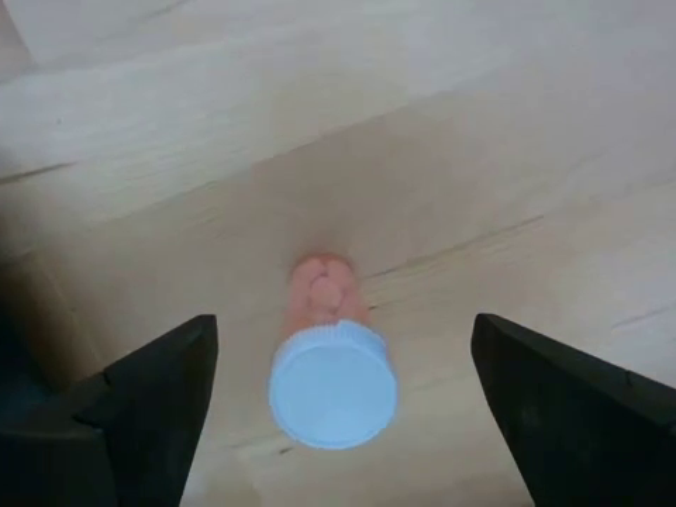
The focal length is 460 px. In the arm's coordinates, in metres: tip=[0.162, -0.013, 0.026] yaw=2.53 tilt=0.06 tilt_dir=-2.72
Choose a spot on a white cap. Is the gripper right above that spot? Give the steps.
White cap: at (330, 383)
Spot straight below the gripper: (342, 336)
Gap right in the image ≈ -0.004 m
Gap up in the image ≈ -0.001 m
Image right, in the arm's axes = (cos(yaw), sin(yaw)) = (cos(2.53), sin(2.53)) = (-0.819, 0.574)
Image up, in the arm's axes = (-sin(yaw), cos(yaw)) = (-0.574, -0.819)
Move = gap right × image right + gap up × image up = -0.004 × (-0.819, 0.574) + (-0.001) × (-0.574, -0.819) = (0.004, -0.001) m
Target = tip + move = (0.162, -0.013) + (0.004, -0.001) = (0.166, -0.014) m
Length of the move = √(0.004² + (-0.001)²) = 0.004 m
Lined up (within 0.02 m)? 0.004 < 0.02, so yes
